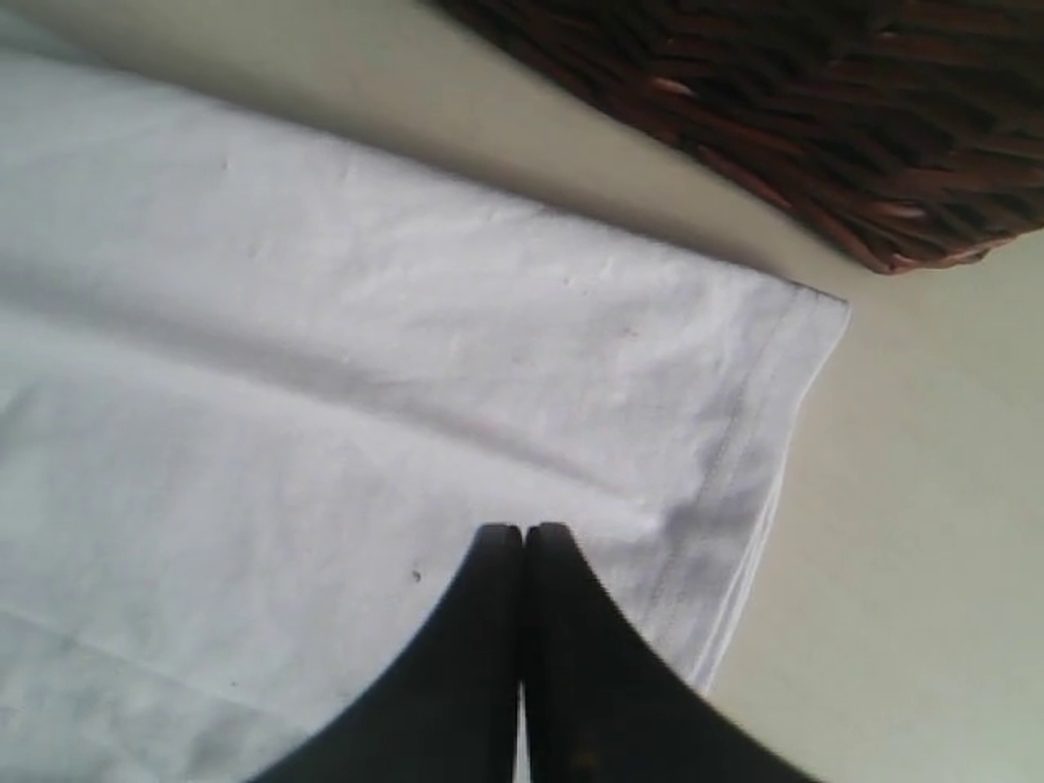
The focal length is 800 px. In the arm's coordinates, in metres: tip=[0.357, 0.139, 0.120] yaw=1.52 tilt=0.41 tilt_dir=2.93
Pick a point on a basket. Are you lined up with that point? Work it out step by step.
Basket: at (883, 121)
Where the gripper would land: (478, 481)
Offset right in the image ≈ 0.101 m
Offset up in the image ≈ 0.100 m
Image right, in the arm's axes = (cos(yaw), sin(yaw)) = (cos(1.52), sin(1.52)) = (0.051, 0.999)
Image up, in the arm's axes = (-sin(yaw), cos(yaw)) = (-0.999, 0.051)
Move = offset right × image right + offset up × image up = 0.101 × (0.051, 0.999) + 0.100 × (-0.999, 0.051) = (-0.095, 0.106) m
New position = tip + move = (0.357, 0.139) + (-0.095, 0.106) = (0.262, 0.245) m
Distance to move = √((-0.095)² + 0.106²) = 0.142 m
Lined up (within 0.02 m)? 0.142 ≥ 0.02, so no
